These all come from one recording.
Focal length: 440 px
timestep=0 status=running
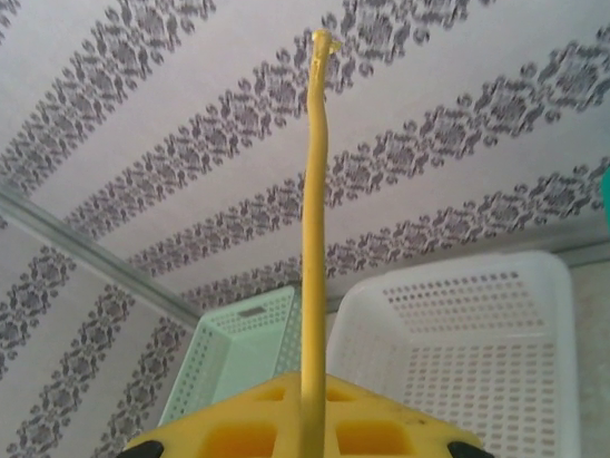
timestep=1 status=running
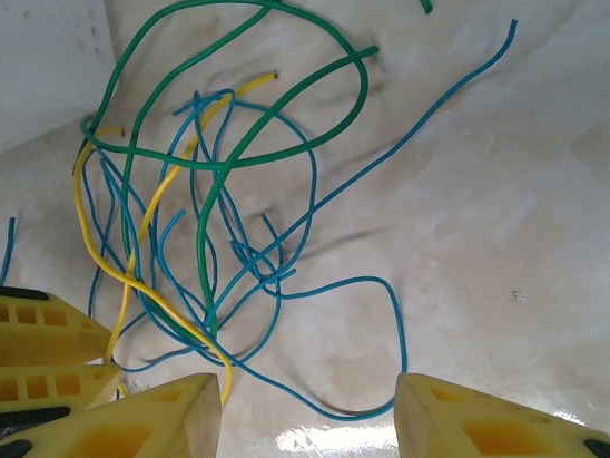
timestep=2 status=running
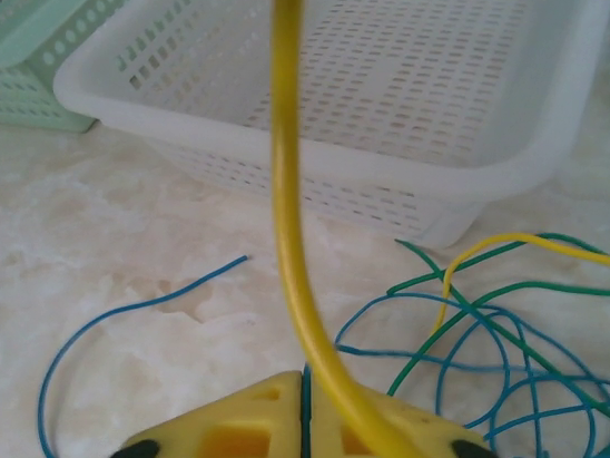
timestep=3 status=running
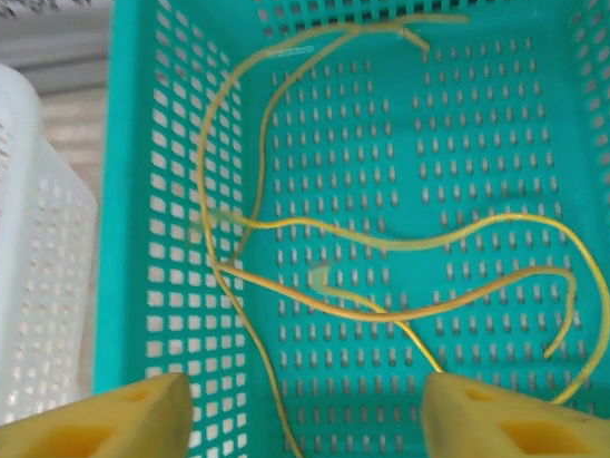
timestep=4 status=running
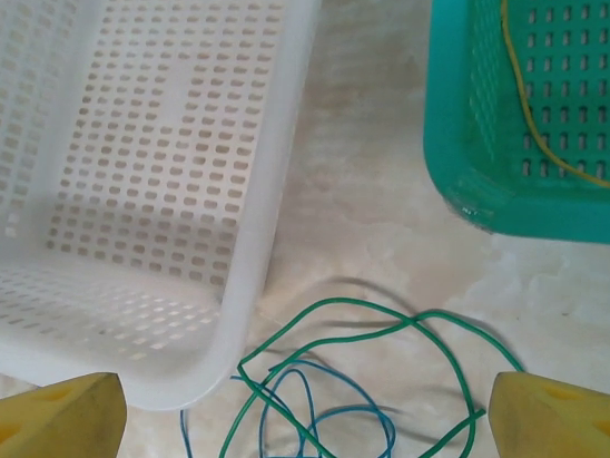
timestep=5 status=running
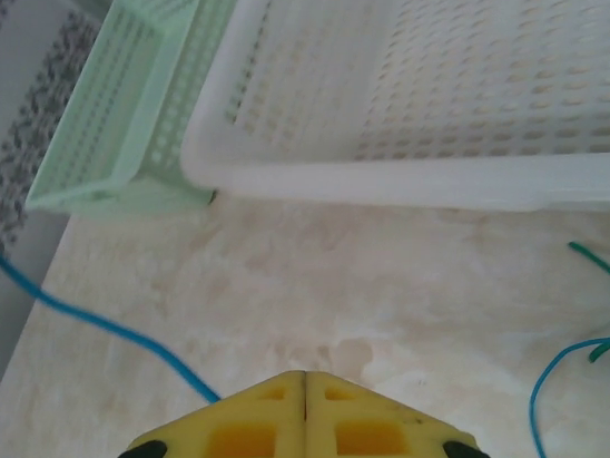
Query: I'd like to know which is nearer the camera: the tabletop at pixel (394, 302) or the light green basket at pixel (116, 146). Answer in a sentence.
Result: The tabletop sits closer.
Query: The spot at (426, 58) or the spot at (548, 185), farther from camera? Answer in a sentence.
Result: The spot at (426, 58) is the more distant one.
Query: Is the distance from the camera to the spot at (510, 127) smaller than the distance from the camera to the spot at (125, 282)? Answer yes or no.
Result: yes
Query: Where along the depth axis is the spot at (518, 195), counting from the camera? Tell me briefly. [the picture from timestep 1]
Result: Close to 6.1 in.
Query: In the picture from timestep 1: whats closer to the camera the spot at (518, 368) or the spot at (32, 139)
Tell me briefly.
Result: The spot at (518, 368), it seems.
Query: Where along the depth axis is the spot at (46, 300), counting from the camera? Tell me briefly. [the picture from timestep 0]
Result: Approximately 30.5 in.
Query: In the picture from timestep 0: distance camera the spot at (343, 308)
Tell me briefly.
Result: Roughly 21.4 in from the viewpoint.
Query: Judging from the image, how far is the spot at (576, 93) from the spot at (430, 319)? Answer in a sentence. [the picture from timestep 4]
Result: I get 5.8 in.
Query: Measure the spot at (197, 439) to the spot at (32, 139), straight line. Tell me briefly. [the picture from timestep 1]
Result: Somewhere around 10.3 in.
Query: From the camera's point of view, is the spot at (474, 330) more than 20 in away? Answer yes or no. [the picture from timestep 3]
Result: no
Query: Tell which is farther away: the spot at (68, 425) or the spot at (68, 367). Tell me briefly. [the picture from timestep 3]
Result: Probably the spot at (68, 367).
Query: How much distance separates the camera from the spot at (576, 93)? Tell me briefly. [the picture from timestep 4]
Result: 9.3 in.
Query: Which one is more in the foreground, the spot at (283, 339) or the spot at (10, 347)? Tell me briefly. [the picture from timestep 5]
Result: Should be the spot at (283, 339).
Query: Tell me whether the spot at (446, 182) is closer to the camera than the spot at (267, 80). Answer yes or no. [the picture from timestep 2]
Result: yes
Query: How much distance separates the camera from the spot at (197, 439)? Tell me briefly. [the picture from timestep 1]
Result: Depth: 3.0 in.
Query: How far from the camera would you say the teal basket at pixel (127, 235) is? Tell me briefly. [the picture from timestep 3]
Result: 7.0 in from the camera.
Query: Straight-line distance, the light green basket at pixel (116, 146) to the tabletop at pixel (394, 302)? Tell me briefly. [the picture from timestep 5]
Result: Roughly 18.7 in.
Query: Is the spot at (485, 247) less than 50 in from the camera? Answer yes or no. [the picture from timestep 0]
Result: yes
